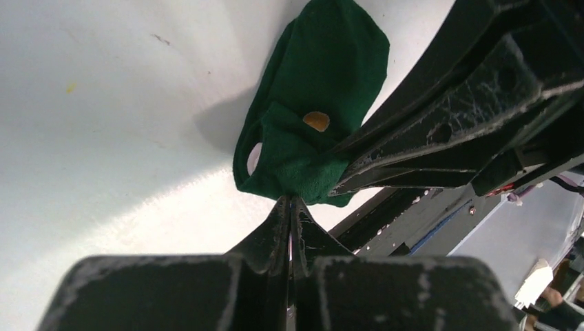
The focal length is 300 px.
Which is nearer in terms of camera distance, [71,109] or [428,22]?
[71,109]

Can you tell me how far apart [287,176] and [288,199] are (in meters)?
0.014

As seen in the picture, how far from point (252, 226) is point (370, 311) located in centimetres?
17.2

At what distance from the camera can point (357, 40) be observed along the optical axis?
0.583 ft

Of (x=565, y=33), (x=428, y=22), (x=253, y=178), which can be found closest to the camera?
(x=565, y=33)

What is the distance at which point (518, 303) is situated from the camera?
2.099 feet

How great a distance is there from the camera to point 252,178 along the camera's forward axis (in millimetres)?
146

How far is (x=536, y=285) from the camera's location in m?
0.644

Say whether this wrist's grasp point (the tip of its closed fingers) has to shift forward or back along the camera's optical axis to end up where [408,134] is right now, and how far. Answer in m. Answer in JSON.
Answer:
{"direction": "back", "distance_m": 0.018}

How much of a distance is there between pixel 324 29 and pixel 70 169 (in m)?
0.146

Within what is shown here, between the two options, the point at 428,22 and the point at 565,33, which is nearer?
the point at 565,33

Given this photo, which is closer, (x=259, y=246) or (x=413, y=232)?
(x=259, y=246)

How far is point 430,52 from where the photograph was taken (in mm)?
121

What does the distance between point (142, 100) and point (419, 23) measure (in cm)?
19.6

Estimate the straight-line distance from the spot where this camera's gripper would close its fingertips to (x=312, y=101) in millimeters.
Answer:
64

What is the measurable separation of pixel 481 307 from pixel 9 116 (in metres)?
0.159

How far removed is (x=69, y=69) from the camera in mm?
120

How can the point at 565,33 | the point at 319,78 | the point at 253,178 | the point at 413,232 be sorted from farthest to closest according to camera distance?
the point at 413,232 > the point at 319,78 > the point at 253,178 > the point at 565,33

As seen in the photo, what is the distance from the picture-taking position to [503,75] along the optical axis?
0.090m

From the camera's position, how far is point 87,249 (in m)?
0.146

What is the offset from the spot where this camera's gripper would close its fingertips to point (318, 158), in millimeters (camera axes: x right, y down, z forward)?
(15, -22, 8)

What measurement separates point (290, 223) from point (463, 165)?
9.7cm

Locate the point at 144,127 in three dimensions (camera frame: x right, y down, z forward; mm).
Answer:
(-72, -19, 142)

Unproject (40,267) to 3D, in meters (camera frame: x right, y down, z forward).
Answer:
(-0.119, 0.048, 0.138)

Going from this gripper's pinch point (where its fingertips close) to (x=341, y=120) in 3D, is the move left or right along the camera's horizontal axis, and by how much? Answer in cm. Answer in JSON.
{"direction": "right", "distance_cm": 3.2}

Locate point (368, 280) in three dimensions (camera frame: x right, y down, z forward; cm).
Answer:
(0.8, 1.2, 3.2)

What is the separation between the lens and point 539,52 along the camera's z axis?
0.082 meters
